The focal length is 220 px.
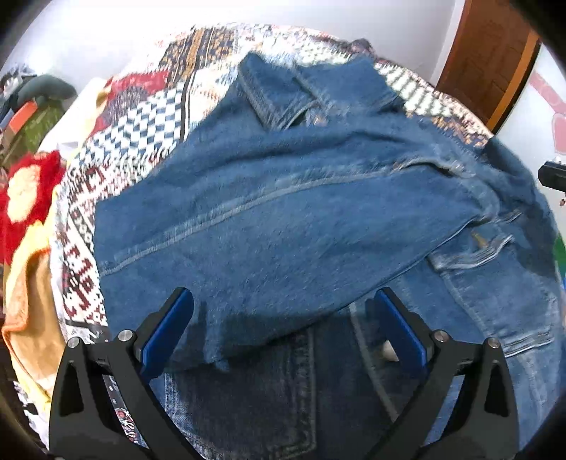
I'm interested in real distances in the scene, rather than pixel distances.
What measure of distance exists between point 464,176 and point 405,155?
7.9 cm

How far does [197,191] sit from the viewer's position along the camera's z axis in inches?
7.04

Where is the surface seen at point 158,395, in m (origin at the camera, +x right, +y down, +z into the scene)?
(-0.096, 0.129, 0.108)

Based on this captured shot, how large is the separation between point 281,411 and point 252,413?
18mm

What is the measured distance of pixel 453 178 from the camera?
0.546 feet

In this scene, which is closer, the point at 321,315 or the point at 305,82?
the point at 321,315

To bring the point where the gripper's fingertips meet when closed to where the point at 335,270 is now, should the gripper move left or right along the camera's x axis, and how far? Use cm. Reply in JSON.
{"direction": "right", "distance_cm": 3.3}

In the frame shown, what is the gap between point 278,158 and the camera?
18.1cm

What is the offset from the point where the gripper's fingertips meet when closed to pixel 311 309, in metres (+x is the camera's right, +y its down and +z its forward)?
(0.017, 0.014, -0.009)

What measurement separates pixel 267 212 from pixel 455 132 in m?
0.333

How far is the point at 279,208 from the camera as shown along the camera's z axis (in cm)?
16.1

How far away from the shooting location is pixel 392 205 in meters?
0.157

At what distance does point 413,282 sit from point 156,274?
0.194 metres

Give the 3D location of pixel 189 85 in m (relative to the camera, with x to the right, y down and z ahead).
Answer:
(-0.144, -0.219, 0.259)

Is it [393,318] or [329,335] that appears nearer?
[393,318]

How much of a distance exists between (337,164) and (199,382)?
0.201 metres

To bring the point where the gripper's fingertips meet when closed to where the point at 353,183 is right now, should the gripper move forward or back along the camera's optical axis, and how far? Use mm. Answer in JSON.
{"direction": "forward", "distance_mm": 39}

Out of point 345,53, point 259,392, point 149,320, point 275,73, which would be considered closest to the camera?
point 149,320

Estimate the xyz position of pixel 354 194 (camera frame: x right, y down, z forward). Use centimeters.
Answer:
(5.6, -2.6, 16.4)

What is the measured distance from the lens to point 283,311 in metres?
0.124

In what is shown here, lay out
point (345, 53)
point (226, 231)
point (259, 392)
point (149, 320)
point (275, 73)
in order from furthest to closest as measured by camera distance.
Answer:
point (345, 53) > point (275, 73) > point (226, 231) > point (259, 392) > point (149, 320)

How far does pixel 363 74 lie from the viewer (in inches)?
8.16

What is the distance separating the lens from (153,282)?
0.493ft

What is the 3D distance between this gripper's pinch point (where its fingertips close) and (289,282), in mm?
5

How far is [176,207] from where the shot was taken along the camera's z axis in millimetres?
176

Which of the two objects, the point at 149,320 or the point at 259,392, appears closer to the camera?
the point at 149,320
